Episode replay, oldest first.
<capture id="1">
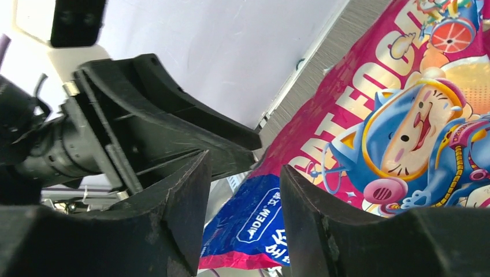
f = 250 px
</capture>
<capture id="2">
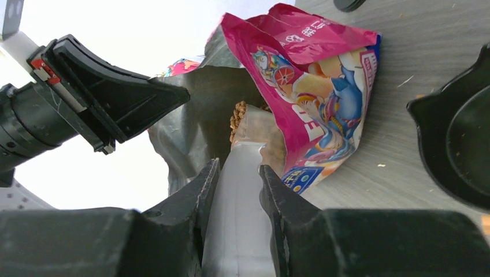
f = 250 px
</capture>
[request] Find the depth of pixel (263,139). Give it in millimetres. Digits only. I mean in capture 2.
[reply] 177
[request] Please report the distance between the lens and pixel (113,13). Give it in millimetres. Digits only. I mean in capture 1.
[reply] 423
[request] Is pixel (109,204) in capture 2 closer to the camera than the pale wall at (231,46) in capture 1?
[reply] No.
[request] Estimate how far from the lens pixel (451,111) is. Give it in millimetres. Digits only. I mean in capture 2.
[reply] 249
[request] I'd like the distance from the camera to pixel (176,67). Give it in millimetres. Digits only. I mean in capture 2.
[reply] 244
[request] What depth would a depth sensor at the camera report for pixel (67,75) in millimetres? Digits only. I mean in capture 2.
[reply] 200
